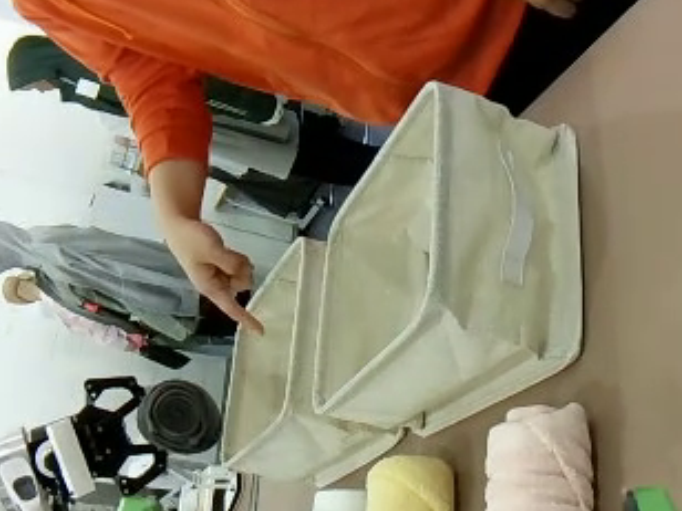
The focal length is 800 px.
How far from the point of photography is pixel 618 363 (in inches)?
20.89

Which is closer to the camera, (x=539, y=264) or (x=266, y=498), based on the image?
(x=539, y=264)

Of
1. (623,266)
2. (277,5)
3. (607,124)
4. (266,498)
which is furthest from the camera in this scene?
(266,498)

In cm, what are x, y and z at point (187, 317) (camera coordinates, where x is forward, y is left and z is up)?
(283.1, 55.2, -21.7)

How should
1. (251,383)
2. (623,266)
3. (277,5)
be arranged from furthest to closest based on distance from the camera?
1. (251,383)
2. (277,5)
3. (623,266)

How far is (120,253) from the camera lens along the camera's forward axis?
2774 mm

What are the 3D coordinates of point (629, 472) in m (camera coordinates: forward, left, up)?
(0.491, -0.189, -0.142)

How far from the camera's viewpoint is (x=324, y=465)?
3.094ft

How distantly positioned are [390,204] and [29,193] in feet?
16.829

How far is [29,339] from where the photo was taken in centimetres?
516.8

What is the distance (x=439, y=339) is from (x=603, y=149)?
0.670 feet

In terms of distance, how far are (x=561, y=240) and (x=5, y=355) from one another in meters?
5.115

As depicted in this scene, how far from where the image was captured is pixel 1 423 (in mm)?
4831

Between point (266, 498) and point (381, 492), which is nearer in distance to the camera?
point (381, 492)

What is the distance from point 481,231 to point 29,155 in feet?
17.306

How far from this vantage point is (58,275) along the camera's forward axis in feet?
9.148

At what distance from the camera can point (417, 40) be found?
2.614 ft

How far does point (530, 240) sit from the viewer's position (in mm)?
597

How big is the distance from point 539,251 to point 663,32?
198 millimetres

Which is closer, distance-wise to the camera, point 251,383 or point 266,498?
point 251,383

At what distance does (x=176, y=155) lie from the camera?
90.1cm

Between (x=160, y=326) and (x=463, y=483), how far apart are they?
2.297 meters

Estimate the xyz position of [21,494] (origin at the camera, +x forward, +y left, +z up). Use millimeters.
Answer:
(774, 341, -245)
